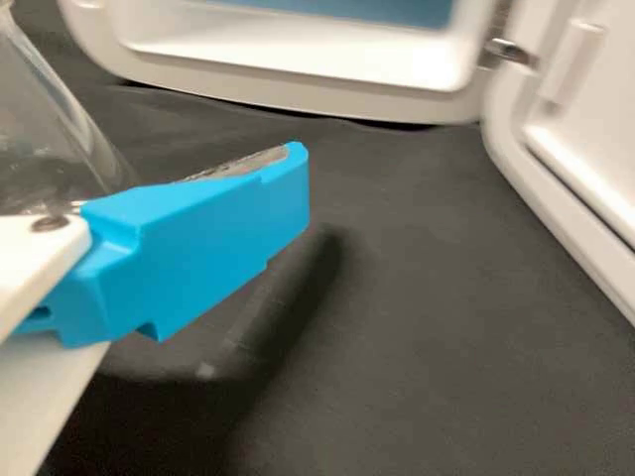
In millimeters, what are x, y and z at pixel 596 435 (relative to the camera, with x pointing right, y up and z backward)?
(97, -68, -150)

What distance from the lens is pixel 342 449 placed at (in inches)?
5.72

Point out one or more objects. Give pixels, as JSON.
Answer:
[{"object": "glass", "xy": [50, 139]}]

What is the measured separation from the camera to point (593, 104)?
18.2 centimetres

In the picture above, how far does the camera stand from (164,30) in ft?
0.94

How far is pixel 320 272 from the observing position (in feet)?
0.64

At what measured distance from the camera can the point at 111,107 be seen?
0.28 metres

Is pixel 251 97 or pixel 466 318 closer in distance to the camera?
pixel 466 318

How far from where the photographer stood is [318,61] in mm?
270

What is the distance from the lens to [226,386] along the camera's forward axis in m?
0.16

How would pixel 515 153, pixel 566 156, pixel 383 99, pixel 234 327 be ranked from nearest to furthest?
pixel 234 327 → pixel 566 156 → pixel 515 153 → pixel 383 99

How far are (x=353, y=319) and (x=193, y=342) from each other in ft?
0.21

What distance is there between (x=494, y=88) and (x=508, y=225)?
0.07 m

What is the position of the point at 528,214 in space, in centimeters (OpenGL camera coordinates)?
(11.0, 1.2, -22.2)

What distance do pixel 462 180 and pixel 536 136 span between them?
4.2 cm

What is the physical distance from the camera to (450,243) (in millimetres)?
208

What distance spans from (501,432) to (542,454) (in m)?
0.01
